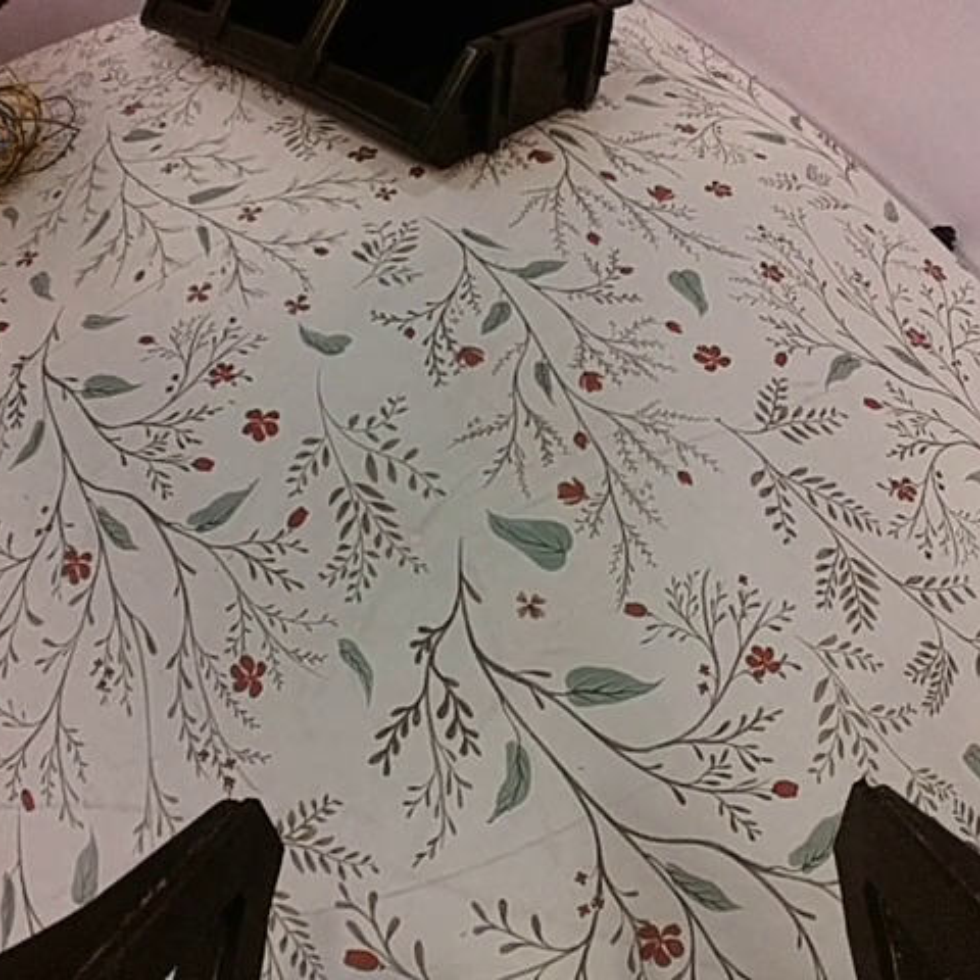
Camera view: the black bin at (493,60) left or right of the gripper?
left
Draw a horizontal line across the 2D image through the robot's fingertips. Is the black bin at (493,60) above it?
Yes.
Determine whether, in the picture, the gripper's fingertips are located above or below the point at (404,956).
The gripper's fingertips appear above the point at (404,956) in the picture.
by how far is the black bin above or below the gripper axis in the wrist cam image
A correction of 15.2 cm up.
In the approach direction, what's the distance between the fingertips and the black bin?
Something like 31.4 cm.
